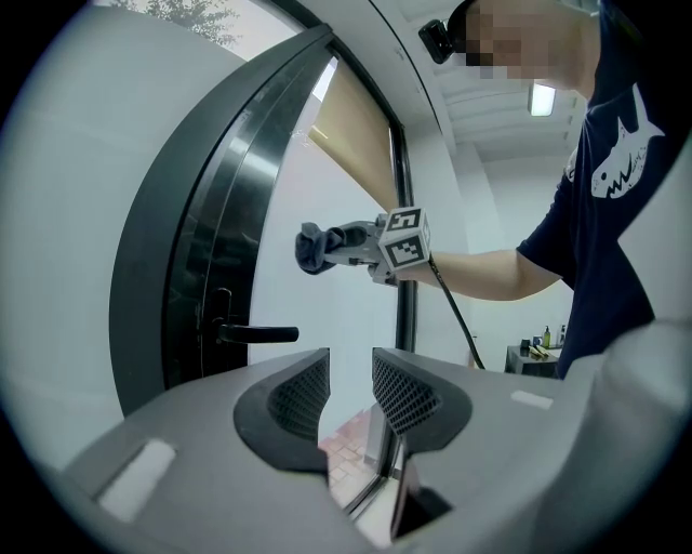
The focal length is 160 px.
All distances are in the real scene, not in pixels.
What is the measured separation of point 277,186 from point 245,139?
0.110 metres

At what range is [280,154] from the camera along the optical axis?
0.285m

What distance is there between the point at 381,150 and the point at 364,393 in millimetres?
1083

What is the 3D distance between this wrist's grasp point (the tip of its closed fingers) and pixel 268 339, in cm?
16.5

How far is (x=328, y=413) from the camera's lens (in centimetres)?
37.4

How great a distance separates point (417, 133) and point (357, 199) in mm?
1041

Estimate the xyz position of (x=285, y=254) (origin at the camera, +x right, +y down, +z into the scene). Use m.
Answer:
(-0.123, -0.038, 0.313)

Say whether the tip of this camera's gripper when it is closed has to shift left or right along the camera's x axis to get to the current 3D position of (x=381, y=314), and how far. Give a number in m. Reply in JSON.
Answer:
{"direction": "right", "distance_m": 0.126}

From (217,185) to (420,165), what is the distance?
1177 mm

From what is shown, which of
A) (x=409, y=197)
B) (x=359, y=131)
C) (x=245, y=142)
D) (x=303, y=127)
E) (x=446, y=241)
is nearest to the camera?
(x=245, y=142)

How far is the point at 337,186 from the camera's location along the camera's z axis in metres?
0.446

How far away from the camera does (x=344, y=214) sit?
0.468 m

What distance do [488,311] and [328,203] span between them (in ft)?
3.997

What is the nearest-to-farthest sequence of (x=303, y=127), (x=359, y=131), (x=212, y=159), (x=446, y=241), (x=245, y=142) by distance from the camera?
(x=212, y=159)
(x=245, y=142)
(x=303, y=127)
(x=359, y=131)
(x=446, y=241)

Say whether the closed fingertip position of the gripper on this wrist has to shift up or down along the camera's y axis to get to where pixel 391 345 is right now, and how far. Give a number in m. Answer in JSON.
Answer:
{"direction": "down", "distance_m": 0.282}

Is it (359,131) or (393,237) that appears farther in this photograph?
(359,131)

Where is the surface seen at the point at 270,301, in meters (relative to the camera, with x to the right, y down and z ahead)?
(-0.142, 0.051, 0.283)

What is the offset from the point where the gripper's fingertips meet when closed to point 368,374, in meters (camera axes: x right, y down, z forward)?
(0.068, 0.317, 0.430)

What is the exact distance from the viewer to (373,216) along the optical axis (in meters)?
0.611

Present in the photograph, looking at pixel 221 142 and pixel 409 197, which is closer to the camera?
pixel 221 142

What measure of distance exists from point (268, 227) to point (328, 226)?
166 millimetres

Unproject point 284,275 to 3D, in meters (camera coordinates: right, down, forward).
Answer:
(-0.123, 0.003, 0.310)

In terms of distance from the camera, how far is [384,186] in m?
0.690

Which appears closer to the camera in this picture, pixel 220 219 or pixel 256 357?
pixel 220 219

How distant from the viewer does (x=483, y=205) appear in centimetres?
107.1

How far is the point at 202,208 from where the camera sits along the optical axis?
16.0 centimetres

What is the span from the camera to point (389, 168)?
0.780m
